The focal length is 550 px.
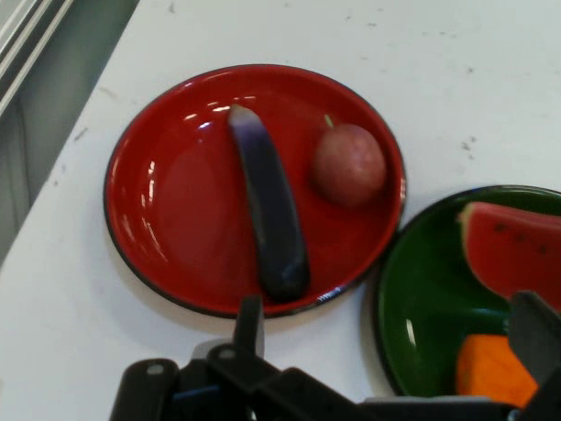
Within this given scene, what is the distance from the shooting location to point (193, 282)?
43.7cm

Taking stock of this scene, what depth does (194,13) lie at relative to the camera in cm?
60.3

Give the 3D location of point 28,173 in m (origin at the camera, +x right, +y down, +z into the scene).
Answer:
(-0.366, -0.053, 0.816)

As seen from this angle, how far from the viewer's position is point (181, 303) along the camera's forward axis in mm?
398

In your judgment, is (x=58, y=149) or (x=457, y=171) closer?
(x=457, y=171)

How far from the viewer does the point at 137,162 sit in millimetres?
482

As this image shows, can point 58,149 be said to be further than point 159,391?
Yes

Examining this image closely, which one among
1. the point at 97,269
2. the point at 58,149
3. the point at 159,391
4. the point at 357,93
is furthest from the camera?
the point at 58,149

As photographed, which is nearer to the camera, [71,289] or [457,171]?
[71,289]

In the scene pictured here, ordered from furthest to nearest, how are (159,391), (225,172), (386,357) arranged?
(225,172) > (386,357) > (159,391)

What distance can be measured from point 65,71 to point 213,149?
0.437 meters

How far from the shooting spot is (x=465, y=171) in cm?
48.2

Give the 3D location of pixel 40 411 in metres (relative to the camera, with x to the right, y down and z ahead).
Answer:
(-0.169, 0.142, 0.395)

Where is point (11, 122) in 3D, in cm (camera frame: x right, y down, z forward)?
(-35.9, -11.8, 74.9)

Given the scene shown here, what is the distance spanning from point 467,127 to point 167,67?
29.8 cm

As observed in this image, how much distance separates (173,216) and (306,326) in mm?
147

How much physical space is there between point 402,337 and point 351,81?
262 millimetres

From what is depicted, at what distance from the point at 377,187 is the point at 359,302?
9.1 centimetres

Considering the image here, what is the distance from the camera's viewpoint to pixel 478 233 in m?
0.375

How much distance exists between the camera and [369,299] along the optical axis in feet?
1.401

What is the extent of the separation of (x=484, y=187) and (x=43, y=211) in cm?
36.7

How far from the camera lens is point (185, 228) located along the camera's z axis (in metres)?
0.464

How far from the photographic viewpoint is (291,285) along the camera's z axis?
15.78 inches
